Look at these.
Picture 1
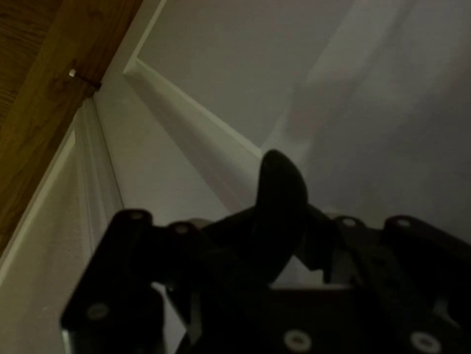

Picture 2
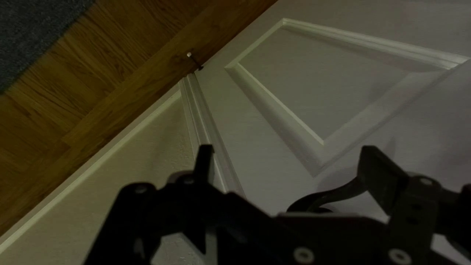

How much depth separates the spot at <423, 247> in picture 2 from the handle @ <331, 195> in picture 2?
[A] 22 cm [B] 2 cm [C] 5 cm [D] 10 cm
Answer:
A
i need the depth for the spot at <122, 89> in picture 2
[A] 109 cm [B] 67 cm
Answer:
A
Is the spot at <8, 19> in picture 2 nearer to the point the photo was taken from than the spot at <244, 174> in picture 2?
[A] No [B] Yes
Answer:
A
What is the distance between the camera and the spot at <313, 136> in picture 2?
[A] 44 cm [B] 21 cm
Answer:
A
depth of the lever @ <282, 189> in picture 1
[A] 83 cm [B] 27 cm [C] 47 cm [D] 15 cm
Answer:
D
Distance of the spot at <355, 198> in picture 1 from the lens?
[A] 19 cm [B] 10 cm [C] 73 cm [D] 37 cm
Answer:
A
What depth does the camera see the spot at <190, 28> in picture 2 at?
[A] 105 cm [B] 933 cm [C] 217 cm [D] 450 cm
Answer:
A
